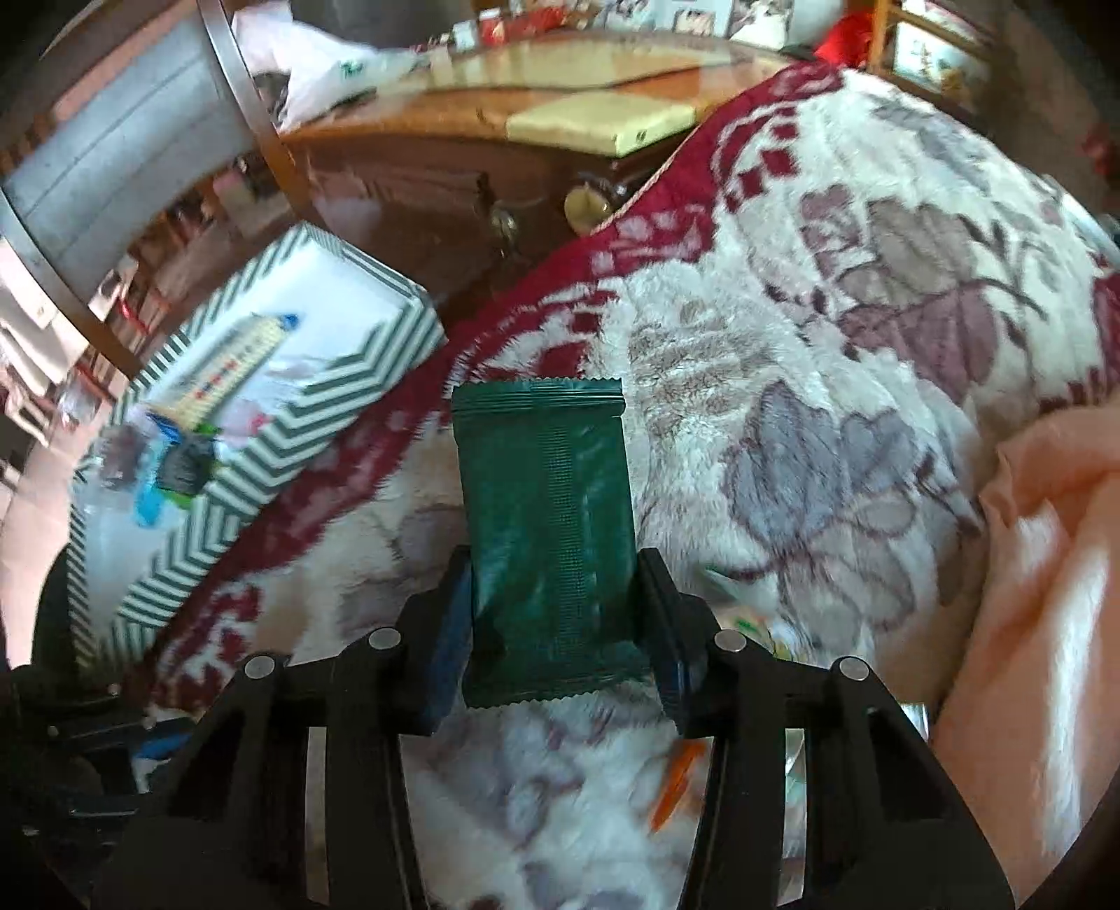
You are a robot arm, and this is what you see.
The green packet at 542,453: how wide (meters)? 0.045
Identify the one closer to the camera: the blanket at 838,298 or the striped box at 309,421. striped box
